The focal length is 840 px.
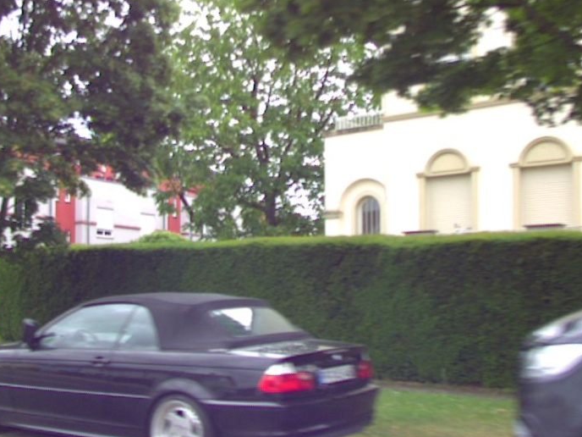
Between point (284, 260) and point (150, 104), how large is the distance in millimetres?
3583

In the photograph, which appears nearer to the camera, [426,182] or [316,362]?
[316,362]

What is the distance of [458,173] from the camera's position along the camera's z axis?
22.2 metres

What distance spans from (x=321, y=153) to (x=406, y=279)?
17598 mm

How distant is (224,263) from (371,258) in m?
3.13

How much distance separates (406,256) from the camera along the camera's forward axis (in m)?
13.9

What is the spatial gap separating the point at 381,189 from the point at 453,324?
11.2m

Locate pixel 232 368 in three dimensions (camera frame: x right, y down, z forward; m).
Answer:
(-0.44, 1.08, 6.21)

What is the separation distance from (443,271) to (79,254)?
892 centimetres

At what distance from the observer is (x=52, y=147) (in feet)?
53.1

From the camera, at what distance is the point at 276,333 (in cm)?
681

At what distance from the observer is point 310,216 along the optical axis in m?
30.2

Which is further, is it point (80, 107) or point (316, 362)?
point (80, 107)

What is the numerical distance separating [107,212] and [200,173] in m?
19.5

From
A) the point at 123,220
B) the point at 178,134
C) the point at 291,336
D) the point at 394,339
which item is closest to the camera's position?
the point at 291,336

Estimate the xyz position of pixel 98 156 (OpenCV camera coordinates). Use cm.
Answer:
(-439, -139, 1900)

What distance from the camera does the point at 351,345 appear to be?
6735 millimetres

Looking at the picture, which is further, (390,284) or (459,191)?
(459,191)

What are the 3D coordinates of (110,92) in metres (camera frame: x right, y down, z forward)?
(-3.11, -2.10, 14.39)

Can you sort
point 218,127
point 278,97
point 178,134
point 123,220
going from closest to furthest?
point 178,134 → point 218,127 → point 278,97 → point 123,220

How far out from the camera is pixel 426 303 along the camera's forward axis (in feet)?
44.7

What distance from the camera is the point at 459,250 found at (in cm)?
1352

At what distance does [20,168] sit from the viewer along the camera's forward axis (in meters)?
13.0
